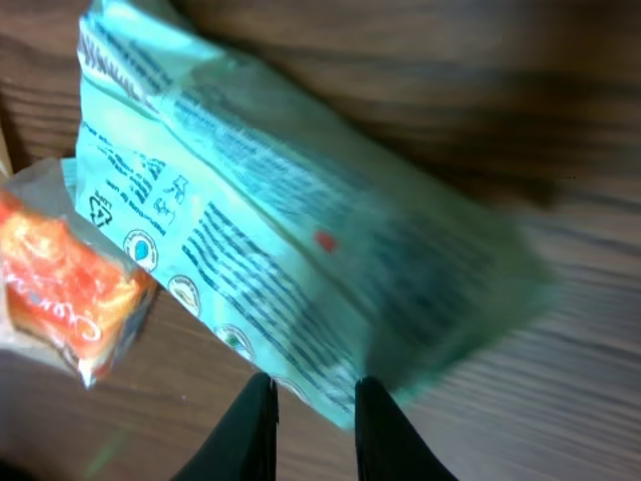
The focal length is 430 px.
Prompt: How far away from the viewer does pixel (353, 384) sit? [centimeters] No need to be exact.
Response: 10 cm

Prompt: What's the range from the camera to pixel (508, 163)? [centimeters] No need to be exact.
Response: 9 cm

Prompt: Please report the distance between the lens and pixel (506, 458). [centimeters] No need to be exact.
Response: 14 cm

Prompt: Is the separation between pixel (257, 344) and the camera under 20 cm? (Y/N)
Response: Y

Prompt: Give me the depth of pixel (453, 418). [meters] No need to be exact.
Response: 0.14 m

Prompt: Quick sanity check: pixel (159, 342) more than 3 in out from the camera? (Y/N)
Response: Y

